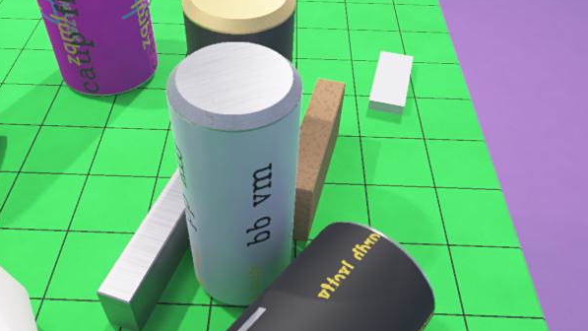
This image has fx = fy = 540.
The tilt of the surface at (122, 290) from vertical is 90 deg.
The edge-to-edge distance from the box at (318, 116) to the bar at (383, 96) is 3.7 cm.
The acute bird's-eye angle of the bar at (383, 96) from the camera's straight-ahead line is 11 deg.
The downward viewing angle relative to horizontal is 47 deg.
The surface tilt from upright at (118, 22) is 0 deg.
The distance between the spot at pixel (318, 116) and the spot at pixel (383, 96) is 9.3 cm.
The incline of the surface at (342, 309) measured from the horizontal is 12 deg.
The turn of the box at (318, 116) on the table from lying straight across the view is 76 deg.
